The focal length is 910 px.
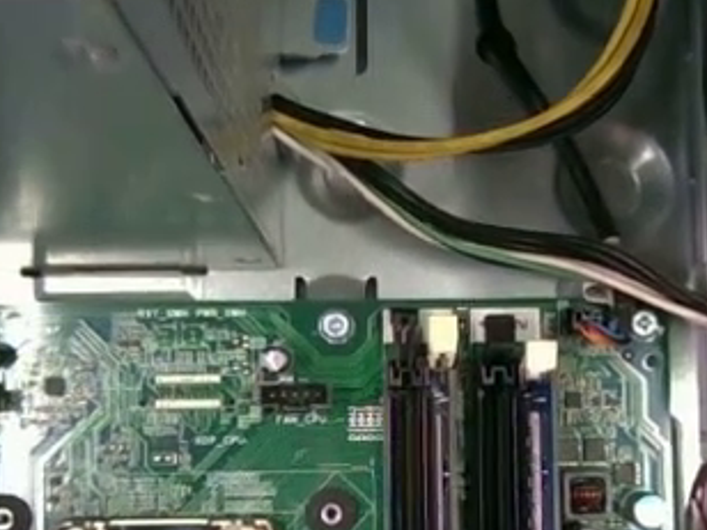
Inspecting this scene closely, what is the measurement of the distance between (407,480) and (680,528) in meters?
0.07

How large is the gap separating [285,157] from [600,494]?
11.1 cm

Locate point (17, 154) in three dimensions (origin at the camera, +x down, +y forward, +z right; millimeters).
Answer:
(-14, 125, -44)

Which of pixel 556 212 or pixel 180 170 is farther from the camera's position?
pixel 556 212

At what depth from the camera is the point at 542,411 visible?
186 mm

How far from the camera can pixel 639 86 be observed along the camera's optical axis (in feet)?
0.77

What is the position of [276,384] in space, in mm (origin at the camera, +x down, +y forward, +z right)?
(28, 210, -18)

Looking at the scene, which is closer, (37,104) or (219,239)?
(37,104)

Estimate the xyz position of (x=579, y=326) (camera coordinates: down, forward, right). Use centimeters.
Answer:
(1.4, 20.6, 5.2)

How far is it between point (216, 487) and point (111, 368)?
37 millimetres

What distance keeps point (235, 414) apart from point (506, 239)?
0.07 metres

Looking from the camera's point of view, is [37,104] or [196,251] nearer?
[37,104]

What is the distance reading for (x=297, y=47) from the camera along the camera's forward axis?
0.23 meters

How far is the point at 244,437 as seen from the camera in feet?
0.69

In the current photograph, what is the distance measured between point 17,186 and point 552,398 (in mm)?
108

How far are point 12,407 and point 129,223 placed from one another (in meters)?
0.07

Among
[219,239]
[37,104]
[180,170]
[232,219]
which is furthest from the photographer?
[219,239]

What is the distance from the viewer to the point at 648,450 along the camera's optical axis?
0.683 feet

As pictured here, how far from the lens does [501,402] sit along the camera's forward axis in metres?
0.20

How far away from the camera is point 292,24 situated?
0.24 meters

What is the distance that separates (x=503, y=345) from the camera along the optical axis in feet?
0.66

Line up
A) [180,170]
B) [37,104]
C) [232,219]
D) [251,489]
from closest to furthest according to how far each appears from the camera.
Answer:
[37,104] → [180,170] → [232,219] → [251,489]

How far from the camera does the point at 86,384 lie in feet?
0.70
